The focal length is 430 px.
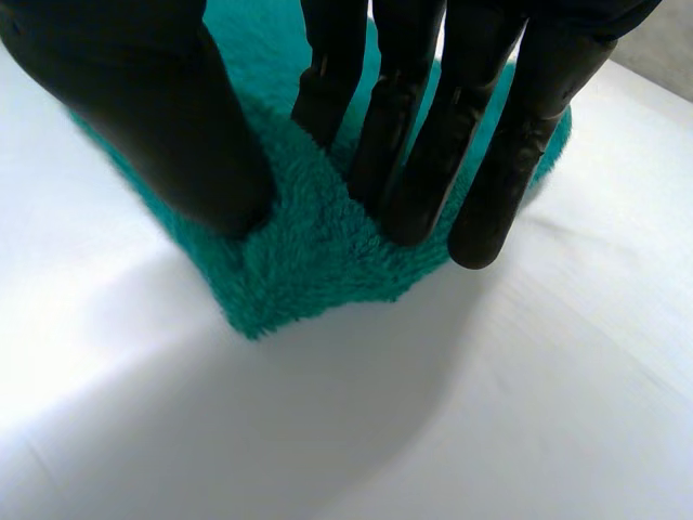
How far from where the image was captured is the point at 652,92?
0.50 m
